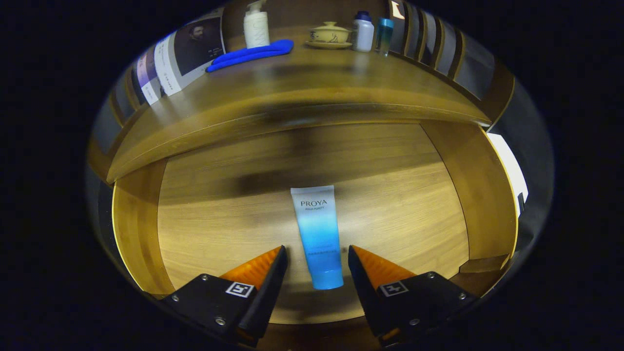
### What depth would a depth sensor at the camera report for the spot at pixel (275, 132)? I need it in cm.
22.5 cm

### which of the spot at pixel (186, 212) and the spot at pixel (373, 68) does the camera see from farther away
The spot at pixel (186, 212)

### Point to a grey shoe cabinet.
I can't tell, because I don't see any grey shoe cabinet.

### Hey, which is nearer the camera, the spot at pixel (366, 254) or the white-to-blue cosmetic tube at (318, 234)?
The spot at pixel (366, 254)

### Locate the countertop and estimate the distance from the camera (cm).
(312, 92), 9.6 cm

